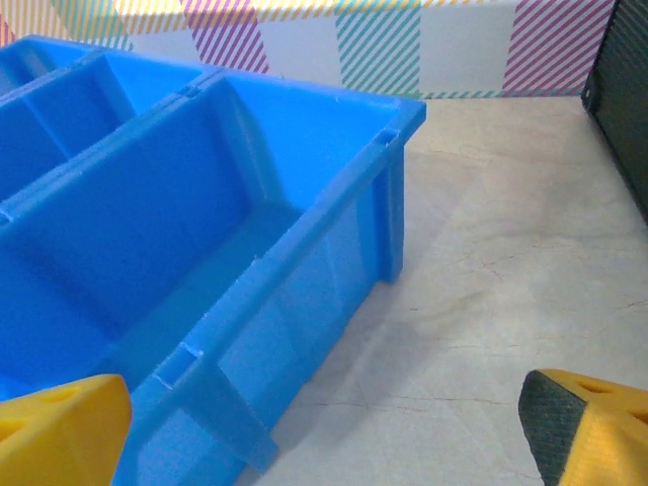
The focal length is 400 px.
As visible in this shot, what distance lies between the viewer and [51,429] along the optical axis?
6.7cm

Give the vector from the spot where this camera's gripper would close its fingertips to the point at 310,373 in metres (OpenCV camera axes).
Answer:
(-0.007, 0.040, 0.137)

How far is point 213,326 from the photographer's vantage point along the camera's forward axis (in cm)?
13.4

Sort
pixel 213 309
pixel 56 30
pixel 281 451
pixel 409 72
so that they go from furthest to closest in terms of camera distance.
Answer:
pixel 56 30 > pixel 409 72 > pixel 281 451 > pixel 213 309

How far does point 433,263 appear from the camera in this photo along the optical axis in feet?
0.902

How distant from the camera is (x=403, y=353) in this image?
23.5cm

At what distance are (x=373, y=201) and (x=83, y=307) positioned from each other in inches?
7.35

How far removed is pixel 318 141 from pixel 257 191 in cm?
9.2

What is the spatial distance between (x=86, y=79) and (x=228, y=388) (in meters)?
0.320

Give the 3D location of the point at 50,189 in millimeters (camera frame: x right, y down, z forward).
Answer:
(-143, -29, 209)

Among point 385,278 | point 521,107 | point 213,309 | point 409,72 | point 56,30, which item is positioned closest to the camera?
point 213,309

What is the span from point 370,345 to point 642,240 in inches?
7.64

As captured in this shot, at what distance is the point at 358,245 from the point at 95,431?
158 mm

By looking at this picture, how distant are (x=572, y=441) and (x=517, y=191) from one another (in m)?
0.266

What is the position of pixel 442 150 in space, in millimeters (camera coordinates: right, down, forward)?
(111, -85, 357)

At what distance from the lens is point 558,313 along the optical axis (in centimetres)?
23.6

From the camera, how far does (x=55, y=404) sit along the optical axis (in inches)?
2.93

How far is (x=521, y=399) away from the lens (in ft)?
0.308

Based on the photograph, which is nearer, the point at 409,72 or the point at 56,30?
the point at 409,72

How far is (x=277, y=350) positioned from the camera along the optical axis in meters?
0.184

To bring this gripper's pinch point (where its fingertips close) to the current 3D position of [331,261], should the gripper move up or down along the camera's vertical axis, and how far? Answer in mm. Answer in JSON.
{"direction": "up", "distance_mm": 27}

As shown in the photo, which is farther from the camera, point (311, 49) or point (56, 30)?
point (56, 30)

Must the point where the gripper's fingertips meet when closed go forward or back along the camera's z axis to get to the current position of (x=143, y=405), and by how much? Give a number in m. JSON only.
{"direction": "forward", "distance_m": 0.026}

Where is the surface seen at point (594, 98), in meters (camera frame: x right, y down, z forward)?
(0.228, -0.120, 0.325)

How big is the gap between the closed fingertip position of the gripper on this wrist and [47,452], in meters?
0.054

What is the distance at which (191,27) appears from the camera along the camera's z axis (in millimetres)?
451

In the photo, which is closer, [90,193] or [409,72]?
[90,193]
